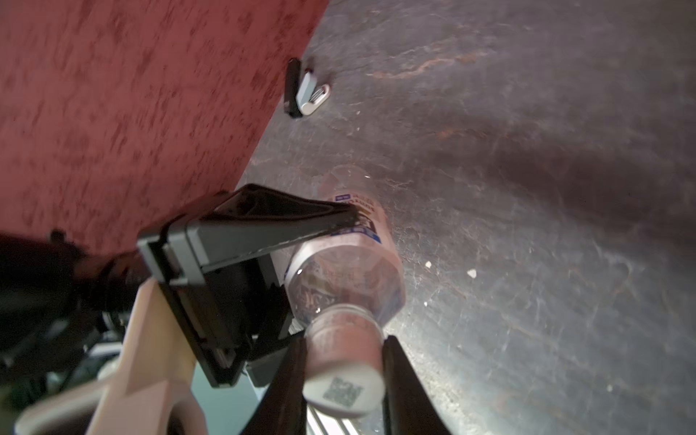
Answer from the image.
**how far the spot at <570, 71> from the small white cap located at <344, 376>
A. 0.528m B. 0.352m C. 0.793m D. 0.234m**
B

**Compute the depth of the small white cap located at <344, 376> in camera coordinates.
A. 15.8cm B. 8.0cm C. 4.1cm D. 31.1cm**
B

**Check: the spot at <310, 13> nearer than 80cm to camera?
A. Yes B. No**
A

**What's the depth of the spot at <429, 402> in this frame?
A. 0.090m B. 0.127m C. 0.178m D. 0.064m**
D

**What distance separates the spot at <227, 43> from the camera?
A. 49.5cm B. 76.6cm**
A

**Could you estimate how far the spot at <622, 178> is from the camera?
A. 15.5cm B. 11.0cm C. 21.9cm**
C

